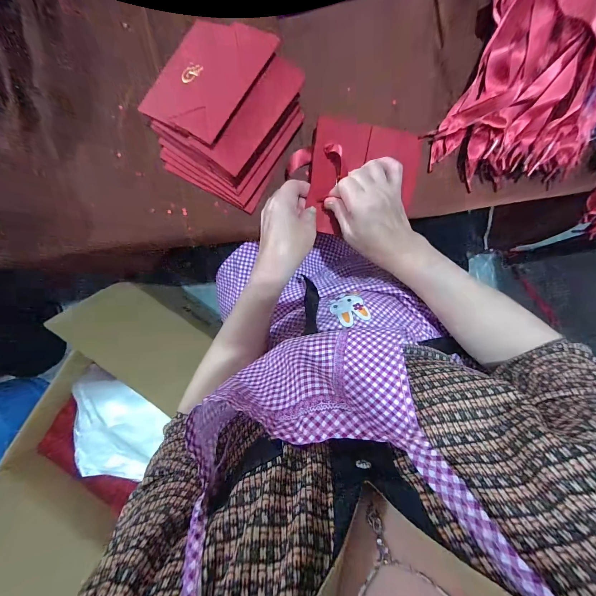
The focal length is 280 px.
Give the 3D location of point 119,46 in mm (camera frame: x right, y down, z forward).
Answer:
(-248, -348, 384)

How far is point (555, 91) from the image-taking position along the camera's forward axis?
309mm

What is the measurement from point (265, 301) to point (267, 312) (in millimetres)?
14

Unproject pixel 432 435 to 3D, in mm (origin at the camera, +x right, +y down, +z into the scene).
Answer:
(91, 93, 188)

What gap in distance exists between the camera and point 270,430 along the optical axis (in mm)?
193

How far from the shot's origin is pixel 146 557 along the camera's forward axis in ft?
0.52

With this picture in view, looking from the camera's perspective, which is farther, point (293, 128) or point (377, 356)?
point (293, 128)

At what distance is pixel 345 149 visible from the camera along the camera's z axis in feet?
1.17

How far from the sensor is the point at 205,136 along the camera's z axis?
30.4 centimetres

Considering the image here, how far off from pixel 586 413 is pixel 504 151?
28.9cm

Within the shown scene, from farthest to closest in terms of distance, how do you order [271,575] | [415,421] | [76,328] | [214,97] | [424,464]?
[76,328] → [214,97] → [415,421] → [424,464] → [271,575]

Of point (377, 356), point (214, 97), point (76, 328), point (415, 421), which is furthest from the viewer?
point (76, 328)

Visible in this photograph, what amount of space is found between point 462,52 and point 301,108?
22.4 centimetres

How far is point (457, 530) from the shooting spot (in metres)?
0.14

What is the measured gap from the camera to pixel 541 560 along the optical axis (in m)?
0.13

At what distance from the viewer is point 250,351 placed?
318 millimetres

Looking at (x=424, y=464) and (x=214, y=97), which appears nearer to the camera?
(x=424, y=464)

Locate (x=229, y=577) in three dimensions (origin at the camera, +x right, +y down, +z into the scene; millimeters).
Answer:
(-34, 139, 138)

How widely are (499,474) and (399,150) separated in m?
0.35

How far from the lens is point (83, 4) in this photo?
15.22 inches

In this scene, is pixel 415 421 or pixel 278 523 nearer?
pixel 278 523

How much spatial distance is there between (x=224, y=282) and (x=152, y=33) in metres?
0.36

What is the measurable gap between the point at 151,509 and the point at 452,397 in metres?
0.24
